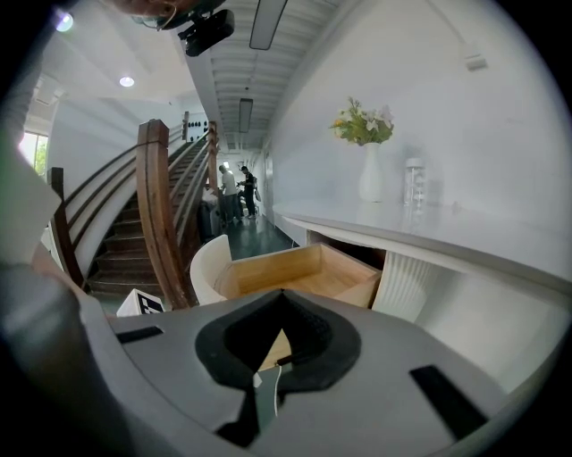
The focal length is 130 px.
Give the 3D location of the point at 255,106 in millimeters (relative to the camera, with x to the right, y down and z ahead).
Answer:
(-597, -2392, 2176)

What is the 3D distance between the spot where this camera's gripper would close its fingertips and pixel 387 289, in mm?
222

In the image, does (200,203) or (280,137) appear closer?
(200,203)

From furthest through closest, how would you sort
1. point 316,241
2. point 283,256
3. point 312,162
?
point 312,162 → point 316,241 → point 283,256

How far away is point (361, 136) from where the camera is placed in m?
0.373

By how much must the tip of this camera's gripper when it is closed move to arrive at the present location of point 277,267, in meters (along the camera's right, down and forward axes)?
(-0.014, 0.066, 0.265)

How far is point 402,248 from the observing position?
0.104m

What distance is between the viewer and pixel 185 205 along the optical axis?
129.3cm

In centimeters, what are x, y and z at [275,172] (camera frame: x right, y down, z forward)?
(-18.5, -106.7, 263.8)

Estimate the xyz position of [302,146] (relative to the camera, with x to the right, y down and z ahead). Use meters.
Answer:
(0.207, -0.918, 1.446)

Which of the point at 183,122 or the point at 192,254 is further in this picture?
the point at 183,122

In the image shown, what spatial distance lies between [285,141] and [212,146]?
1.543 meters

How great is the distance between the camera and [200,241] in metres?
1.868

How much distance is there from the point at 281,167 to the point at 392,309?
2.405 meters

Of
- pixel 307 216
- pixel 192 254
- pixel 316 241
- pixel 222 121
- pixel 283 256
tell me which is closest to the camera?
pixel 307 216

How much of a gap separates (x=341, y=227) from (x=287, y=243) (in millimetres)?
1996

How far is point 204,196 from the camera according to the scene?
1994 millimetres

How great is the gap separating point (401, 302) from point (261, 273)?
332 millimetres

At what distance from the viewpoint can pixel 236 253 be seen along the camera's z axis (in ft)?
5.970

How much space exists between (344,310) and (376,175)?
46.9 cm

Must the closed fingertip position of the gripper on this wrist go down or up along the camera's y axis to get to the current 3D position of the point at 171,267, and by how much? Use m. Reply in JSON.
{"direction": "down", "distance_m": 0.232}

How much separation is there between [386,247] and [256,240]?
2.280 meters

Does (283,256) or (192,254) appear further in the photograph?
(192,254)

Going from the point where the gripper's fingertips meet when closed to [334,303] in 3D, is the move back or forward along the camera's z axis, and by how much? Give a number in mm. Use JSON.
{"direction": "back", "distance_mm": 26}

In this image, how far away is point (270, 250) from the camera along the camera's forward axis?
1.901 m

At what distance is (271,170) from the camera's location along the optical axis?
9.675ft

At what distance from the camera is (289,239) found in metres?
2.204
